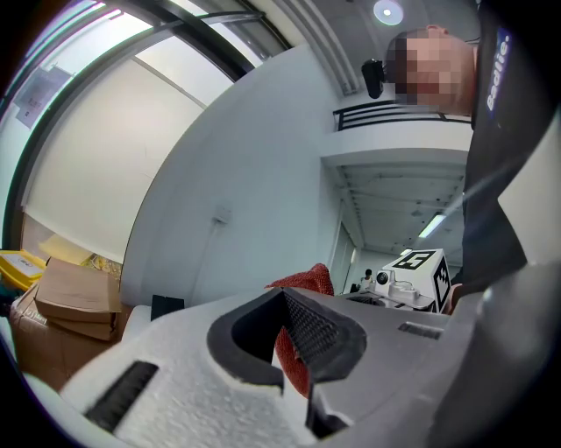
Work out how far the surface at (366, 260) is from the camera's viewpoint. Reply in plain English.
It's roughly 14.9 ft from the lens.

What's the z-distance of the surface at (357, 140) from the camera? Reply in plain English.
About 4.2 ft.

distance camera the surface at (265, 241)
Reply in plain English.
Maybe 3.1 ft.

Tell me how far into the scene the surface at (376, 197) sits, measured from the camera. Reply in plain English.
It's roughly 7.3 ft from the lens.

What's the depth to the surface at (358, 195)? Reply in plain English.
7.9 ft.

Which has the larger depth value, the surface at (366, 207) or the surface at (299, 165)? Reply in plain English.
The surface at (366, 207), I'd say.

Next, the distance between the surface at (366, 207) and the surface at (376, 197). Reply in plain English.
Best guess: 1.6 ft.

